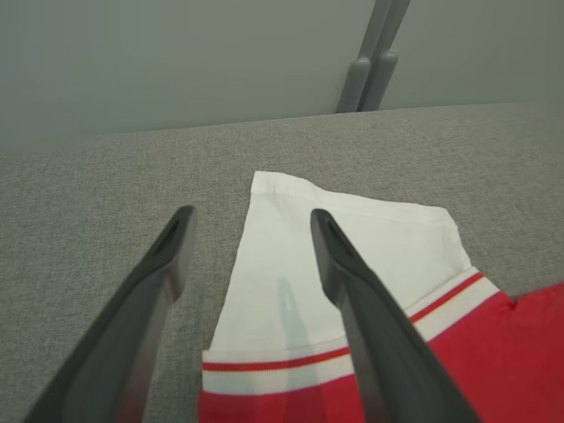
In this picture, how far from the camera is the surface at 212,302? Roughly 0.134 metres.
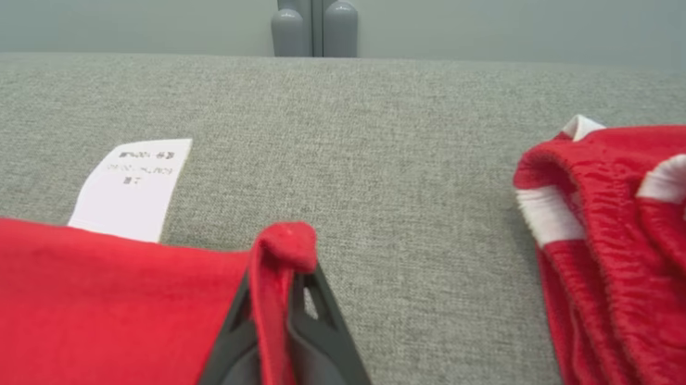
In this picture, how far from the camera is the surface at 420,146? Roughly 0.187 metres.
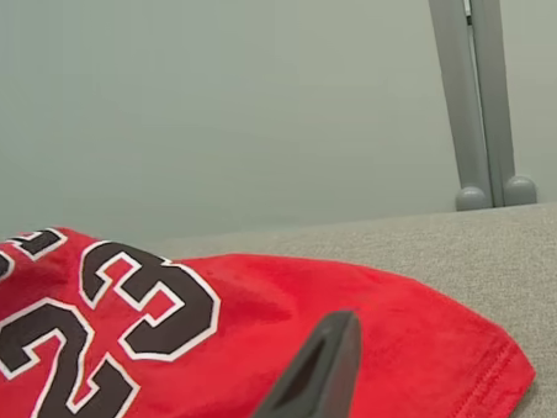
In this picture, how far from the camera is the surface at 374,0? Roughly 0.634 metres.
